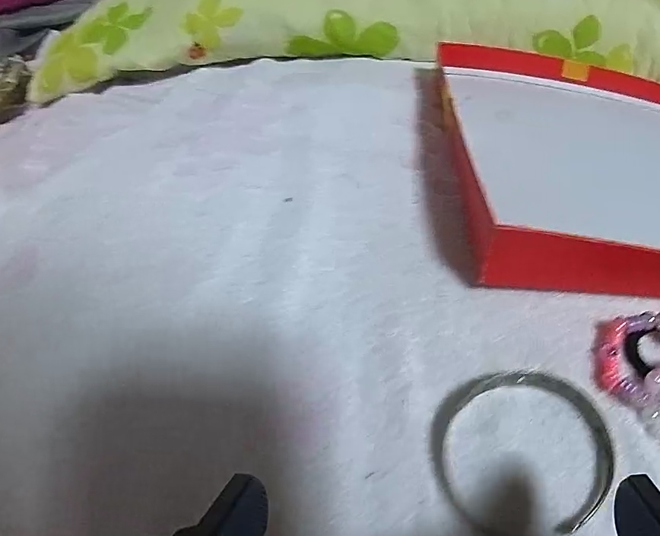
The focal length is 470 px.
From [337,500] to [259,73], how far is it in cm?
36.7

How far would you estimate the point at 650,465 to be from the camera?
12.6 cm

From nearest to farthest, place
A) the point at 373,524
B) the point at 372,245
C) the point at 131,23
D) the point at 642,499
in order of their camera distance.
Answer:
the point at 642,499, the point at 373,524, the point at 372,245, the point at 131,23

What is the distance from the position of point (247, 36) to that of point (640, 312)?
400mm

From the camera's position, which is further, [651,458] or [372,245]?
[372,245]

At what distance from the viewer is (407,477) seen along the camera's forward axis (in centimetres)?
13.7

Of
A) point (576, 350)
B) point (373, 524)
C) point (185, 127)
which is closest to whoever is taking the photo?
point (373, 524)

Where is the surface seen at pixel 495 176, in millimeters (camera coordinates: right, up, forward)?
(89, 53, 244)

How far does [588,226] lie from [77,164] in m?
0.34

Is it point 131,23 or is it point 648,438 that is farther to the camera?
point 131,23

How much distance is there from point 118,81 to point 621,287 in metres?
0.49

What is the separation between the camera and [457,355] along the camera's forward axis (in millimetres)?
168

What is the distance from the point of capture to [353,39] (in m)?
0.40

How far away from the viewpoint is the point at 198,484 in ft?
0.46

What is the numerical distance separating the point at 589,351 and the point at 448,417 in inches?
2.65

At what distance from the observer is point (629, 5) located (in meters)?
0.36

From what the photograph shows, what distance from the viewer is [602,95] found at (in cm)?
34.9

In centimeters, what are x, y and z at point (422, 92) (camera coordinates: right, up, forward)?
(6.6, 14.2, 34.9)

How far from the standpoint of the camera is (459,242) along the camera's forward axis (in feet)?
0.70

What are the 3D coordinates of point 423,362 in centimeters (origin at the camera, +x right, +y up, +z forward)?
(3.5, -3.5, 16.8)

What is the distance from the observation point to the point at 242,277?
0.20 m

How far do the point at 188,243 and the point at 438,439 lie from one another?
15.0cm

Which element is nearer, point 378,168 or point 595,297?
point 595,297
